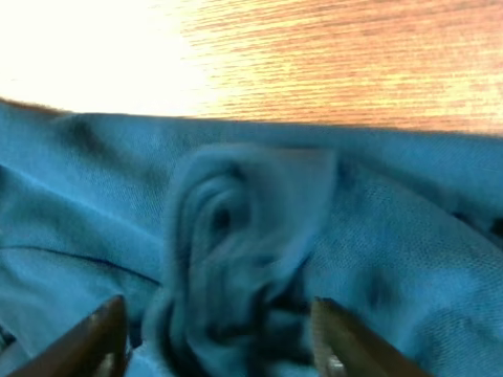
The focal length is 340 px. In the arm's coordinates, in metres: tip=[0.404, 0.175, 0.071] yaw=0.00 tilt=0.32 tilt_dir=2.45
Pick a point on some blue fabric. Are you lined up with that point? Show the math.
Blue fabric: at (217, 219)
Going straight down, the gripper lands at: (258, 241)
Gap right in the image: about -0.019 m
Gap up in the image: about 0.007 m
Image right, in the arm's axes = (cos(yaw), sin(yaw)) = (cos(0.00), sin(0.00)) = (1.000, 0.000)
Image up, in the arm's axes = (-sin(yaw), cos(yaw)) = (0.000, 1.000)
Move = gap right * image right + gap up * image up = -0.019 * (1.000, 0.000) + 0.007 * (0.000, 1.000) = (-0.019, 0.007) m
Target = tip + move = (0.404, 0.175) + (-0.019, 0.007) = (0.385, 0.182) m
Length of the move = sqrt((-0.019)^2 + 0.007^2) = 0.02025 m
Lined up (within 0.02 m)? 0.02025 >= 0.02, so no
